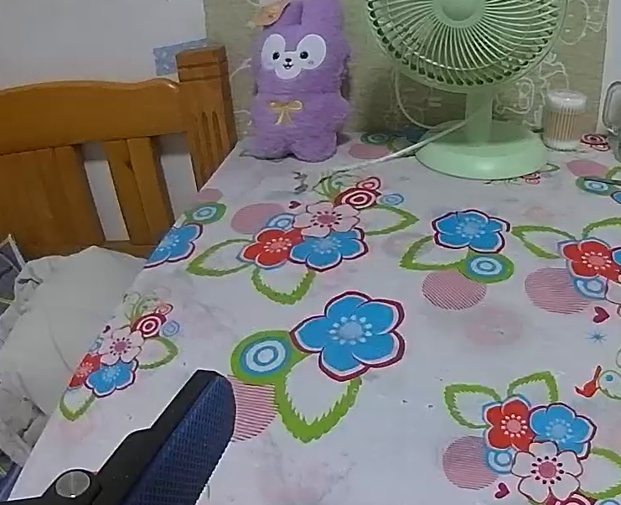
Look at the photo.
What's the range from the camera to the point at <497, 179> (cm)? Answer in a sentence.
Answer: The z-distance from the camera to the point at <497, 179> is 57.4 cm.
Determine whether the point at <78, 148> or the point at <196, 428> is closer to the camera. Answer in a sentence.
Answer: Of the point at <78, 148> and the point at <196, 428>, the lower depth value goes to the point at <196, 428>.
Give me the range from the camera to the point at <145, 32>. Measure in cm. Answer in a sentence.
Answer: The point at <145, 32> is at a depth of 73.1 cm.
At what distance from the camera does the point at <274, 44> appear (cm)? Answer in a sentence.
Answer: The point at <274, 44> appears at a camera distance of 64.7 cm.
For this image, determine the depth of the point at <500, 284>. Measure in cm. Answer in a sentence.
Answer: The point at <500, 284> appears at a camera distance of 40.4 cm.
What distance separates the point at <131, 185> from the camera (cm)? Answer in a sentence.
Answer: The distance from the camera to the point at <131, 185> is 83.8 cm.
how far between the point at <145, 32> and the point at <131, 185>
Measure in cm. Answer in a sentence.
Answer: The point at <145, 32> and the point at <131, 185> sit about 25.1 cm from each other.
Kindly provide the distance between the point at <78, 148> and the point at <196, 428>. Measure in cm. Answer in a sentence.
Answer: Taking depth into account, the point at <78, 148> and the point at <196, 428> are 85.7 cm apart.
